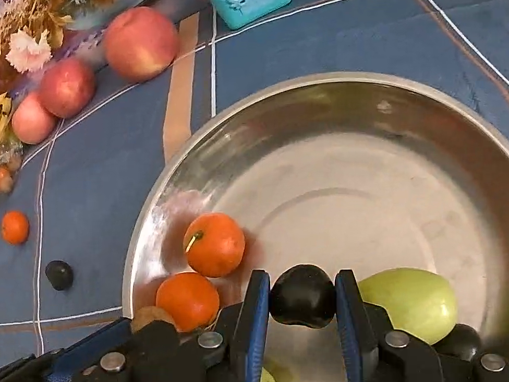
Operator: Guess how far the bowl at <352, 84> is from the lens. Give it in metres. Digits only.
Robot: 0.171
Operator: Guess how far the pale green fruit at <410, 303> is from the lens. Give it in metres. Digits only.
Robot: 0.117
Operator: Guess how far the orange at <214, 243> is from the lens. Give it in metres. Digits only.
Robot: 0.162
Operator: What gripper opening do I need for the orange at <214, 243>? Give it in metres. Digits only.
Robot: 0.034
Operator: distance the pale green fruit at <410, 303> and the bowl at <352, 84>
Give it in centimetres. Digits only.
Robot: 12.0
